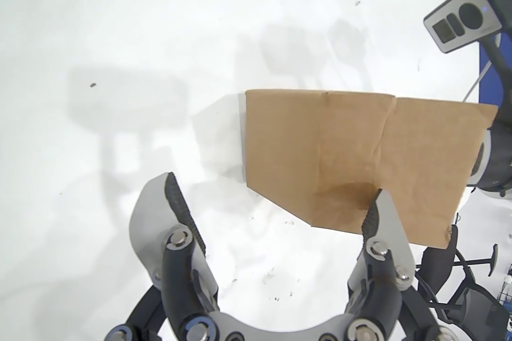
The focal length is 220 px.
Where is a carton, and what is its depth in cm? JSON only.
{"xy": [361, 160], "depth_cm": 11.8}
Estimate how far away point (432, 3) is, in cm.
33.2
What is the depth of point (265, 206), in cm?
22.2
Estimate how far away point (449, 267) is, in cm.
143.6
